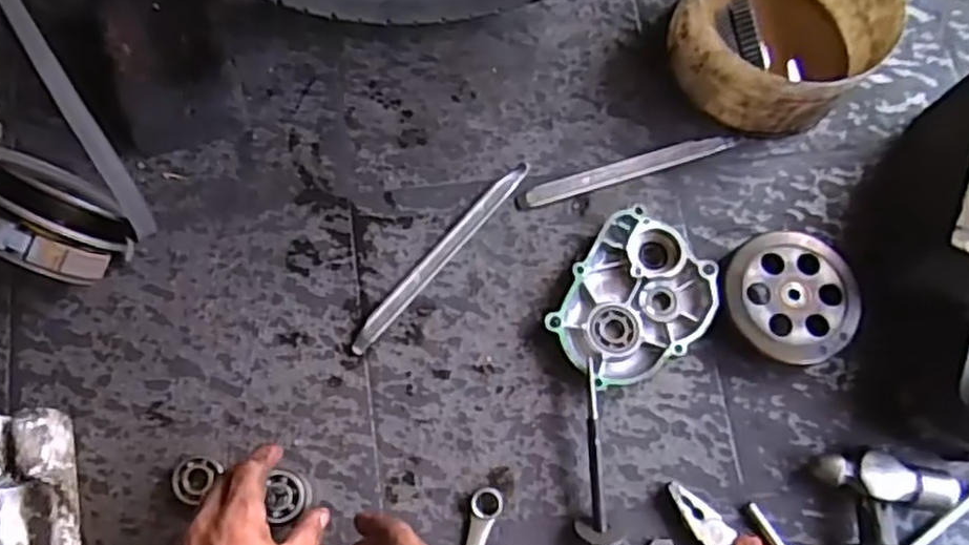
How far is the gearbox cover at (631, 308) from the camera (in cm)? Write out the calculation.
Edges: (682, 233), (580, 372)
Physical size across the line of sight: about 14.7 cm
Size in pixels = sqrt((682 - 580)^2 + (372 - 233)^2) = 172 px
Focal length: about 740 px
Depth = focal length * physical size / size in pixels = 740 * 14.7 / 172 = 63.2 cm
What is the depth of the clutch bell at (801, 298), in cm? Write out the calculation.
Edges: (723, 298), (861, 298)
Physical size across the line of sight: about 11.9 cm
Size in pixels = 861 - 723 = 138 px
Depth = focal length * physical size / size in pixels = 740 * 11.9 / 138 = 63.8 cm
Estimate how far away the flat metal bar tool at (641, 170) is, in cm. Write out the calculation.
Edges: (518, 202), (735, 137)
Physical size across the line of sight: about 20.8 cm
Size in pixels = sqrt((735 - 518)^2 + (202 - 137)^2) = 227 px
Depth = focal length * physical size / size in pixels = 740 * 20.8 / 227 = 67.8 cm
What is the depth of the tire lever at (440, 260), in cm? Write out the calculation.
Edges: (525, 163), (351, 351)
Physical size across the line of sight: about 22.6 cm
Size in pixels = sqrt((525 - 351)^2 + (351 - 163)^2) = 256 px
Depth = focal length * physical size / size in pixels = 740 * 22.6 / 256 = 65.3 cm
